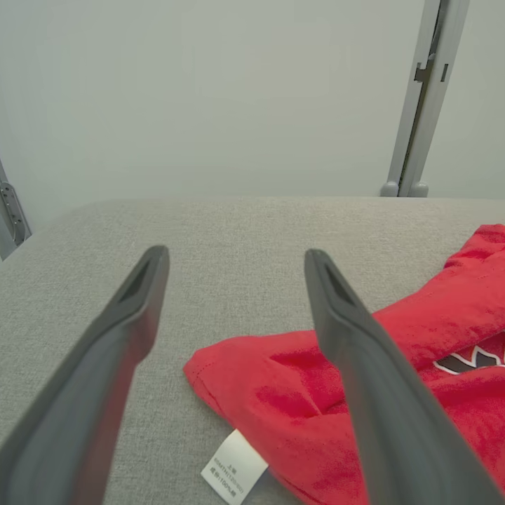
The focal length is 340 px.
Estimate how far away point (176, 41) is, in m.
0.692
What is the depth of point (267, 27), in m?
0.671
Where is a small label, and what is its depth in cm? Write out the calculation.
Position in the image: (234, 468)
Opposite edges: (214, 453), (254, 483)
Span in the image = √((254 − 214)² + (483 − 453)²) = 50 px
True span ≈ 2.6 cm
Depth = focal length × true span ÷ span in the image = 340 × 2.6 ÷ 50 = 17.7 cm
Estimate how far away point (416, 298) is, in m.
0.244
